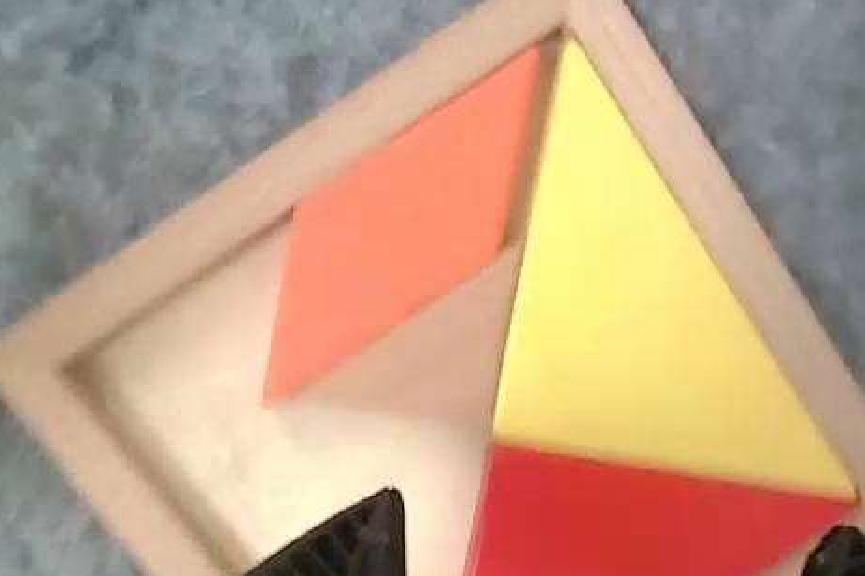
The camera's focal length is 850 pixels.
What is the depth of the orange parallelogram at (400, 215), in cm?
14.3
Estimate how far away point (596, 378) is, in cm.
15.0
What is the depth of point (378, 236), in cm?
14.7
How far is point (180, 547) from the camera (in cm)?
15.5
